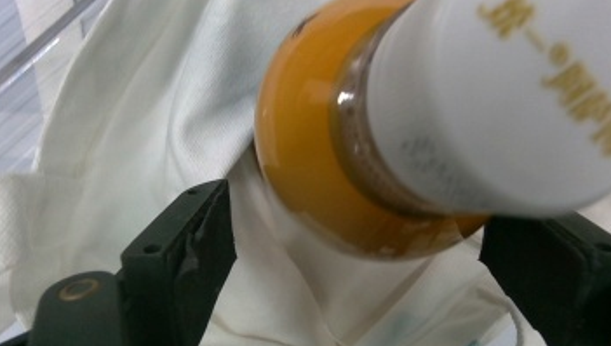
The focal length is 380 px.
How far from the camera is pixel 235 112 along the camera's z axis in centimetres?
13.8

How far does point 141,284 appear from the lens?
2.60 inches

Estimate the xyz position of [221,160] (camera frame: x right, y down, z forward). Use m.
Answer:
(-0.028, -0.004, 0.131)

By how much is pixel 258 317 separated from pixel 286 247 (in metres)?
0.04

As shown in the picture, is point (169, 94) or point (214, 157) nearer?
point (214, 157)

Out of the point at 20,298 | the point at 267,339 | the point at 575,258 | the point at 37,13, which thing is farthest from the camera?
the point at 37,13

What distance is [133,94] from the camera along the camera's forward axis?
0.16 meters

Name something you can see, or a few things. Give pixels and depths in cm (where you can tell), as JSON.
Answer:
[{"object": "bottle", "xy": [362, 162]}, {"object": "cap", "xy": [519, 93], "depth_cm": 4.0}]

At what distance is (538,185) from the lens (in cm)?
4.1

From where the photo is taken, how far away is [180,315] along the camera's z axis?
6.9cm

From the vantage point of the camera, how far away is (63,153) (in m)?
0.12

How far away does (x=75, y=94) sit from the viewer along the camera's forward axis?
12.2cm

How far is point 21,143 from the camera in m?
0.18

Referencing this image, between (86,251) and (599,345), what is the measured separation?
0.559ft

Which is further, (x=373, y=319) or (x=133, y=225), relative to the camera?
(x=373, y=319)

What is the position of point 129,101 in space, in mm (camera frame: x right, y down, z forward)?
(-71, -29, 156)

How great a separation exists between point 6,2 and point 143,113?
0.09m

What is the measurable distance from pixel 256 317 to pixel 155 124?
0.306 feet
